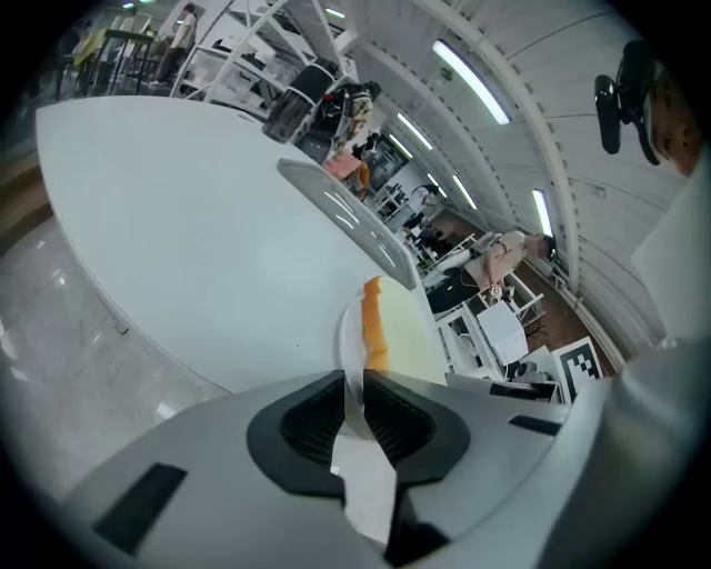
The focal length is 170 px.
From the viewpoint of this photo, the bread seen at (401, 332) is 132 millimeters away.
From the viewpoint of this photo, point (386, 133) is 4372 millimeters away.
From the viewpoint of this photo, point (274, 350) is 91 millimeters away.
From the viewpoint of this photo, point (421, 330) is 147 millimeters away.
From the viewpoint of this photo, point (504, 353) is 931 millimeters away.
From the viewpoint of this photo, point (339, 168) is 1966 millimeters away.
